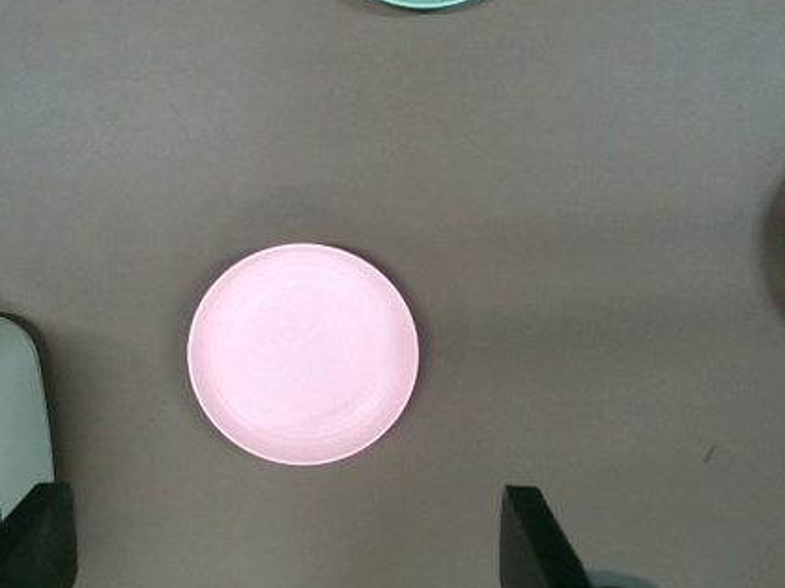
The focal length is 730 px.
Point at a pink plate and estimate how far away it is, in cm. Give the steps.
Pixel: (303, 342)
Edges: (187, 354), (417, 354)
Apparent size = 417 - 187 = 230 px
Actual size ~ 20.0 cm
Distance = focal length * actual size / apparent size = 730 * 20.0 / 230 = 63.5 cm
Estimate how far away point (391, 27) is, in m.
0.601
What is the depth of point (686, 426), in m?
0.650
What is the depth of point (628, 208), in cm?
62.2
